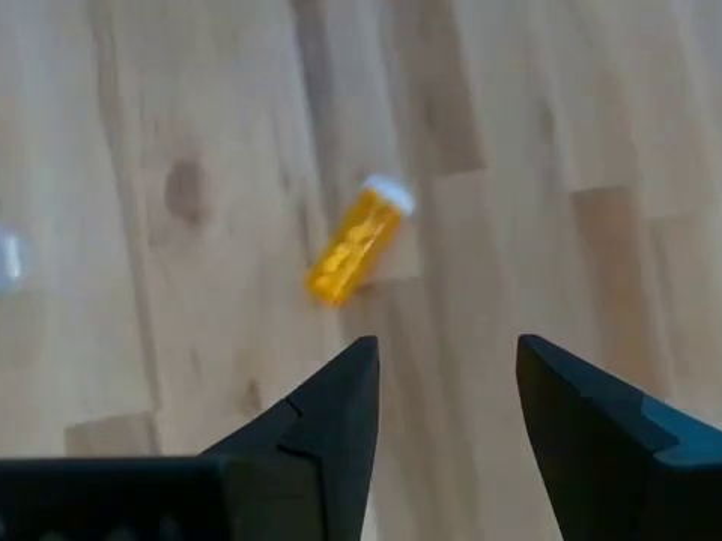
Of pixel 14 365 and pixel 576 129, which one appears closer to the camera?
pixel 14 365

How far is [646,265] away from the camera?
253mm

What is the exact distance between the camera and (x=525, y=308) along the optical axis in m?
0.25

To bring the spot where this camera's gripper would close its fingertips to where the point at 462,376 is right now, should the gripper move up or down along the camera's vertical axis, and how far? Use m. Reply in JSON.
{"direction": "down", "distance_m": 0.035}

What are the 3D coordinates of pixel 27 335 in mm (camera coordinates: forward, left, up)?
(237, 151, -30)

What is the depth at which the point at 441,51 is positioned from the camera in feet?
0.85

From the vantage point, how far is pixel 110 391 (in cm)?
23.6

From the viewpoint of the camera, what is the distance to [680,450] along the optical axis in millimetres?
55

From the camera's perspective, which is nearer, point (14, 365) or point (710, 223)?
point (14, 365)

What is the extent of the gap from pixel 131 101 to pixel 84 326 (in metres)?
0.11

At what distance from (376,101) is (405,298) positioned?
0.341ft

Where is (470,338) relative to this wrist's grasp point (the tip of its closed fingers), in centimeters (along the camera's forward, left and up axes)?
(13.8, -3.5, -1.6)

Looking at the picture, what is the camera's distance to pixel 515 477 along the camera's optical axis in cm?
24.0

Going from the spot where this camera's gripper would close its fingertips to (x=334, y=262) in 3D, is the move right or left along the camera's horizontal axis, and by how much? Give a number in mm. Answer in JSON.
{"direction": "left", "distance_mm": 33}

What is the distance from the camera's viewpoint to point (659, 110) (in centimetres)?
26.2

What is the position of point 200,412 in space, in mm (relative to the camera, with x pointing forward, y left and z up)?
(237, 74, -67)

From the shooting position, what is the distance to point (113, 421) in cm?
23.5

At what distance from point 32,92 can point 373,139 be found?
164 millimetres

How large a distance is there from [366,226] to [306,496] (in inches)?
7.34

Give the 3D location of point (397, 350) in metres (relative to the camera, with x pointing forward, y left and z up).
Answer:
(0.243, -0.019, -0.040)

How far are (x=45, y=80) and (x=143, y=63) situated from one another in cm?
4.5

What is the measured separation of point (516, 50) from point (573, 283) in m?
0.13

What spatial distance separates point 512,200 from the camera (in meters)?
0.25

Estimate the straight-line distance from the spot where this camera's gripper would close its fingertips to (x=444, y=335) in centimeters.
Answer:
14.0
